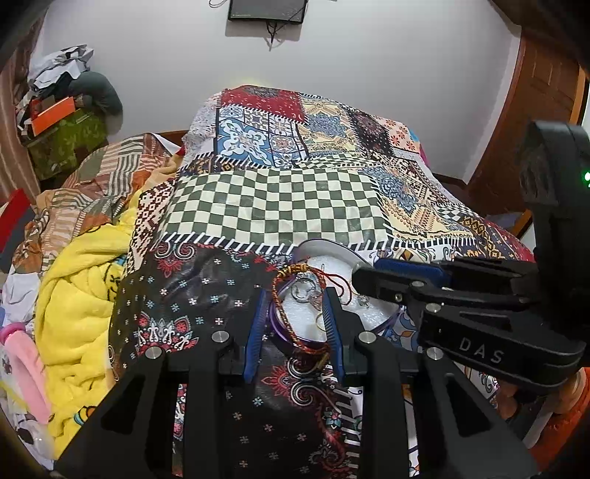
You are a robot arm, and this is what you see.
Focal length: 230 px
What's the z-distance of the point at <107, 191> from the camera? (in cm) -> About 53.2 centimetres.
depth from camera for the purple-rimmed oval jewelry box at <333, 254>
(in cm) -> About 20.4 centimetres.
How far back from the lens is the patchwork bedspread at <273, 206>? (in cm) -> About 25.1 centimetres.
